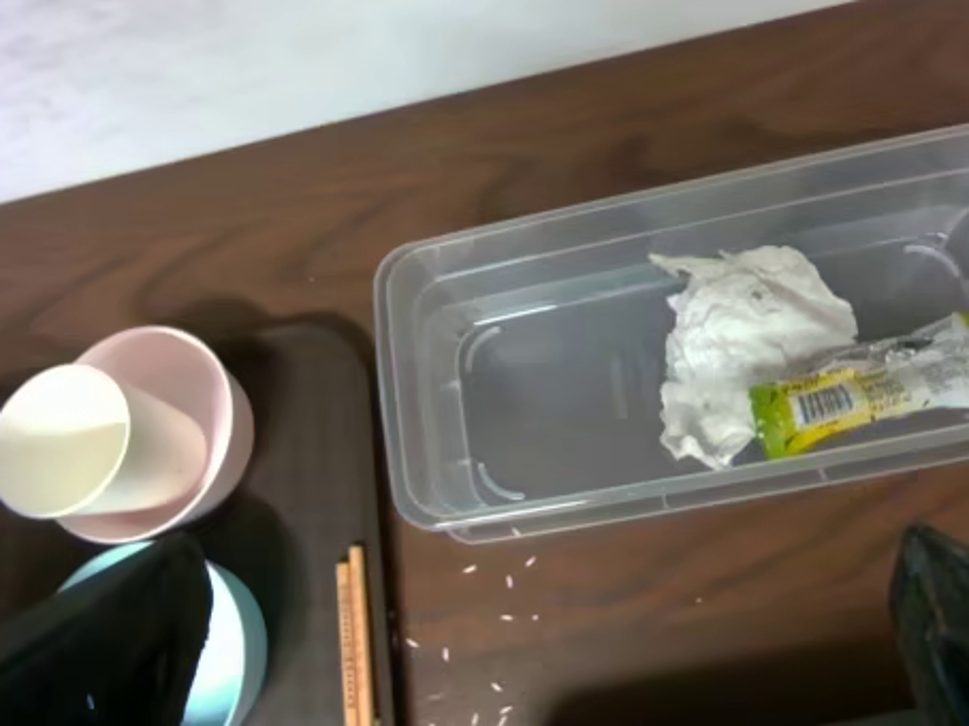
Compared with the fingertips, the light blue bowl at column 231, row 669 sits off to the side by 16.6 cm left.
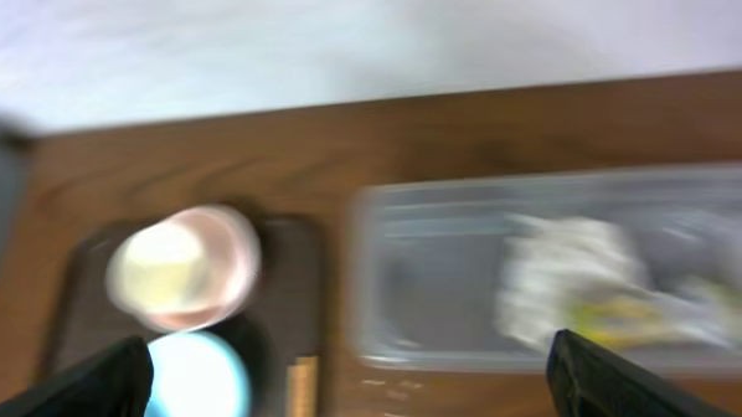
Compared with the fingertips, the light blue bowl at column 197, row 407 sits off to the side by 13.5 cm left.
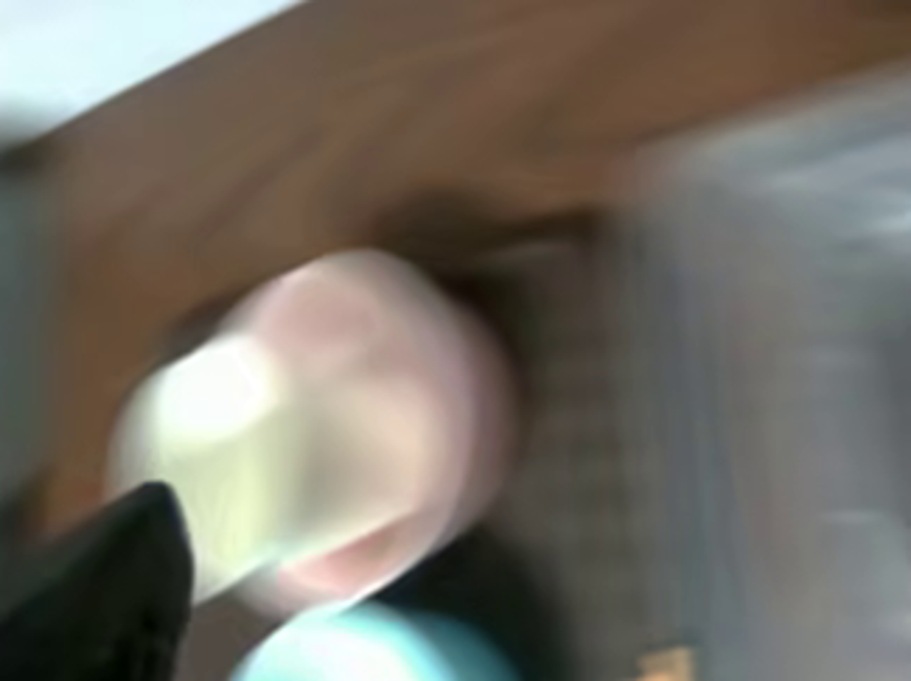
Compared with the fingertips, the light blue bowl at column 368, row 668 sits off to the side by 5.9 cm left.
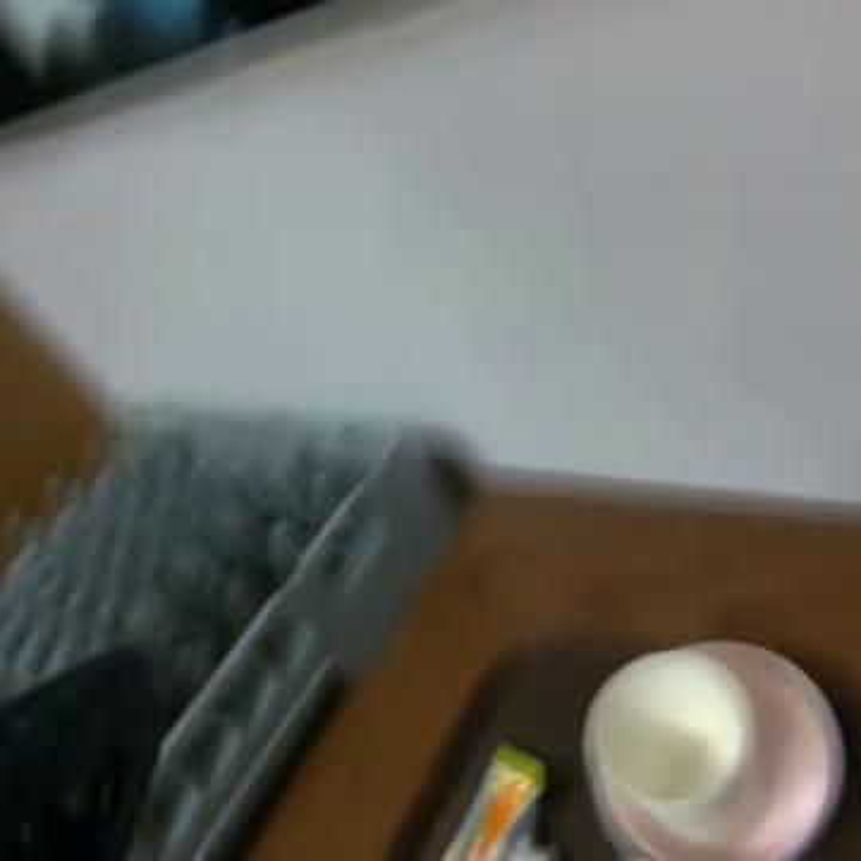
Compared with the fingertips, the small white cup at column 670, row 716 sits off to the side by 6.8 cm right.
